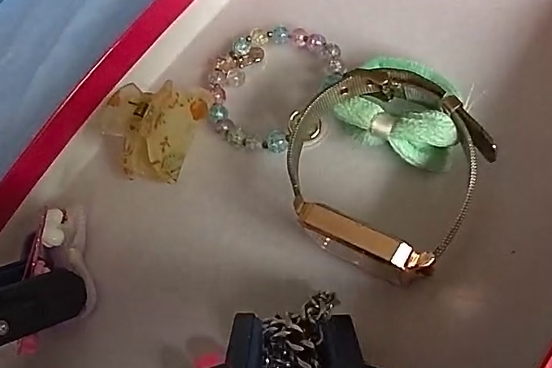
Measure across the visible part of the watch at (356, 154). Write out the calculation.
Actual span ≈ 6.1 cm
Edges: (292, 121), (467, 211)
Span in pixels = √((467 - 292)² + (211 - 121)²) = 197 px
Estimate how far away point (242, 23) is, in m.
0.230
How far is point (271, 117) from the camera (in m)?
0.189
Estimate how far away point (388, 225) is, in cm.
14.7
